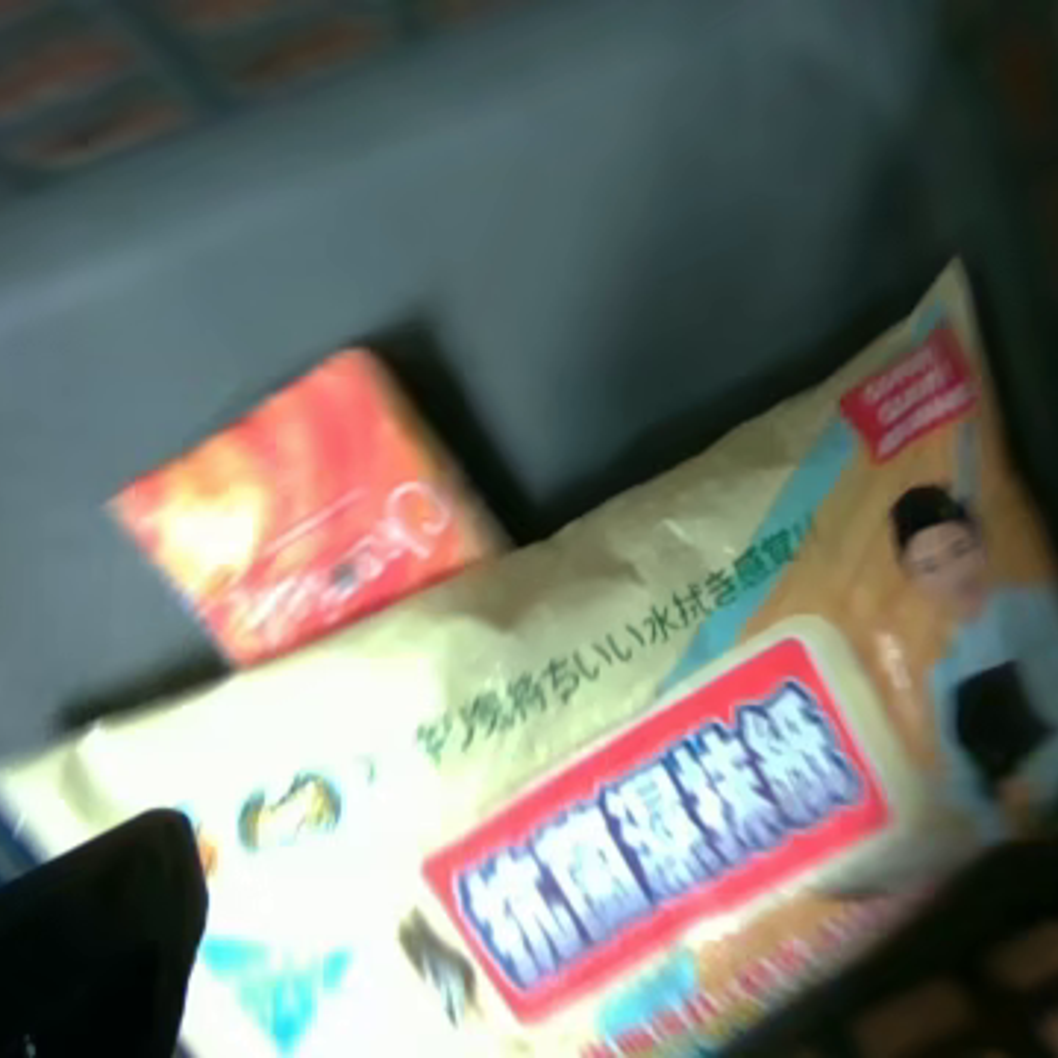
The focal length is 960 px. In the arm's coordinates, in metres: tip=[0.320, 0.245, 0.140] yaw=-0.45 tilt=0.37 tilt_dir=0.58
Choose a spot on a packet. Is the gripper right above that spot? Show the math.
Packet: at (577, 803)
Where the gripper would land: (566, 652)
Offset right in the picture ≈ 0.002 m
Offset up in the picture ≈ -0.029 m
Picture right, in the arm's axes = (cos(yaw), sin(yaw)) = (cos(-0.45), sin(-0.45)) = (0.900, -0.435)
Picture up, in the arm's axes = (-sin(yaw), cos(yaw)) = (0.435, 0.900)
Move = offset right · picture right + offset up · picture up = 0.002 · (0.900, -0.435) + (-0.029) · (0.435, 0.900) = (-0.011, -0.027) m
Goal = tip + move = (0.320, 0.245) + (-0.011, -0.027) = (0.309, 0.218) m
Length of the move = √((-0.011)² + (-0.027)²) = 0.029 m
Lined up (within 0.02 m)? 0.029 ≥ 0.02, so no
